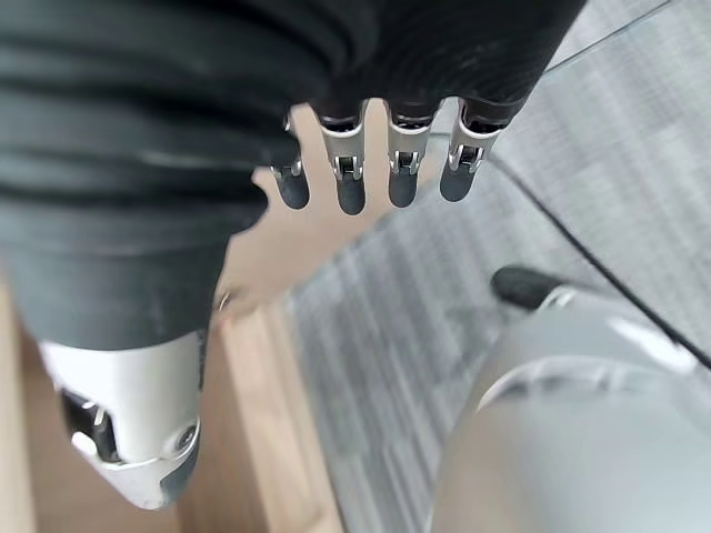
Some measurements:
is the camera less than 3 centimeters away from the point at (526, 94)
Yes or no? No
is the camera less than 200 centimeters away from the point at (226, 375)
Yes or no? Yes
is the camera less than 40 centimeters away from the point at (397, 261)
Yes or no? No
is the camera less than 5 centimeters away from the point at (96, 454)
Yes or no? No
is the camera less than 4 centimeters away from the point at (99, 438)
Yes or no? No
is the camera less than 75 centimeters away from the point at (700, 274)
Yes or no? Yes
